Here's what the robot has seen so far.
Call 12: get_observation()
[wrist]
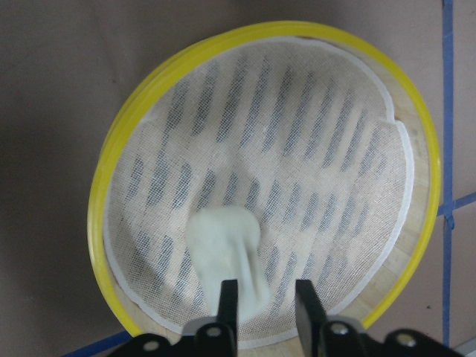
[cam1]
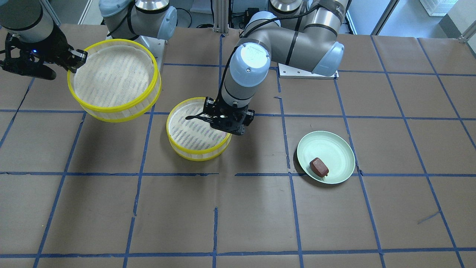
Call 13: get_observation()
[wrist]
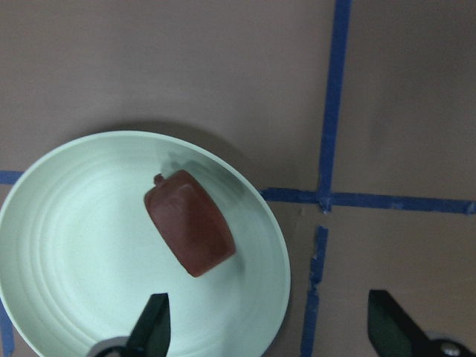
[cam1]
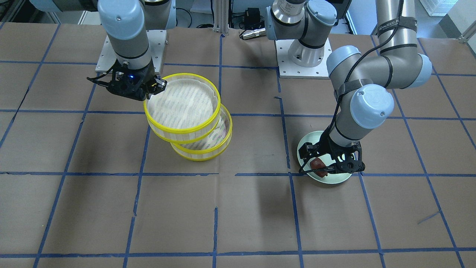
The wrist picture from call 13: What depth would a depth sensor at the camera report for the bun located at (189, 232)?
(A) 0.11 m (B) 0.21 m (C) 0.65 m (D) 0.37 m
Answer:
(B) 0.21 m
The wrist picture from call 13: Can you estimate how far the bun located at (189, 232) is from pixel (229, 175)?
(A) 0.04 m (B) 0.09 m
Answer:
(A) 0.04 m
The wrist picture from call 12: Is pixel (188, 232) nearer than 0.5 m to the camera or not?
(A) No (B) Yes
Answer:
(B) Yes
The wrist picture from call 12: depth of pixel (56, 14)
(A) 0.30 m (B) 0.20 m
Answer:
(B) 0.20 m
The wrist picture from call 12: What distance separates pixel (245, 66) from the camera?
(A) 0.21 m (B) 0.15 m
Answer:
(A) 0.21 m
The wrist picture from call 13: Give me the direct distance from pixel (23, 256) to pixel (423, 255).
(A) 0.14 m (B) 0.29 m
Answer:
(B) 0.29 m
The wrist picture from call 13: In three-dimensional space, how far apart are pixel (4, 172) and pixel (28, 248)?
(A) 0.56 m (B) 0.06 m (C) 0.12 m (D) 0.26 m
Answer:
(B) 0.06 m
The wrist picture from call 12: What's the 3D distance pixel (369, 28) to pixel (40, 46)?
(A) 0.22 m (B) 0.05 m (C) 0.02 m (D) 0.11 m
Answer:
(A) 0.22 m
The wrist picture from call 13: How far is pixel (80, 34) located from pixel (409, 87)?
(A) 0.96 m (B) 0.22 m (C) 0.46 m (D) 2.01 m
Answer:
(B) 0.22 m
